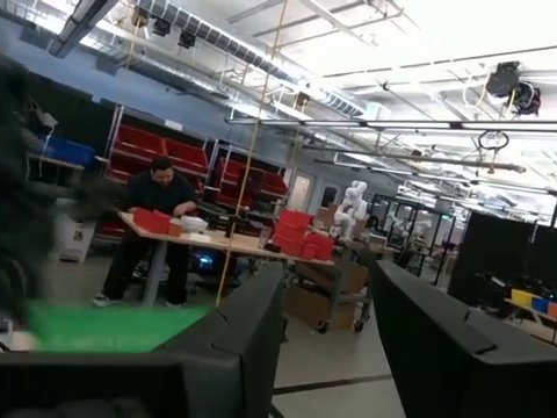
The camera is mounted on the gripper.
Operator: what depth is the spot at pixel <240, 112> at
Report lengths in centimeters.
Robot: Approximately 516.3 centimeters.
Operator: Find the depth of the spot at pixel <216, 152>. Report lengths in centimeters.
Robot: Approximately 466.5 centimeters.
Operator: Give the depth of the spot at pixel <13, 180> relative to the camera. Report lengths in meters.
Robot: Approximately 0.273 meters.
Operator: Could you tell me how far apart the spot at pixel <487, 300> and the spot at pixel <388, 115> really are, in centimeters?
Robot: Approximately 305.2 centimeters.
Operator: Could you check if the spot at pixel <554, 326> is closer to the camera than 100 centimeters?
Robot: Nope.
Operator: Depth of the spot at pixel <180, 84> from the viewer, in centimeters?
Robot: Approximately 479.0 centimeters.
